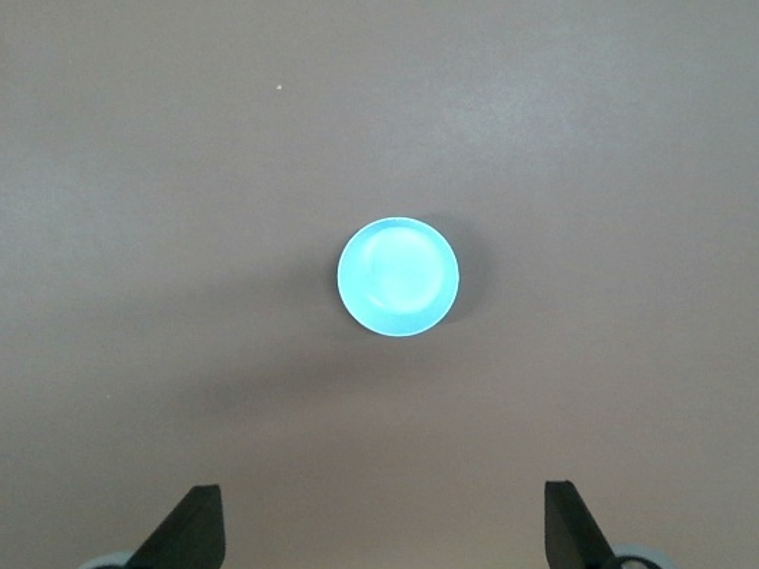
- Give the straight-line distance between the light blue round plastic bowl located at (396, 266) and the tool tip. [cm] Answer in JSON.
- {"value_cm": 43.0}
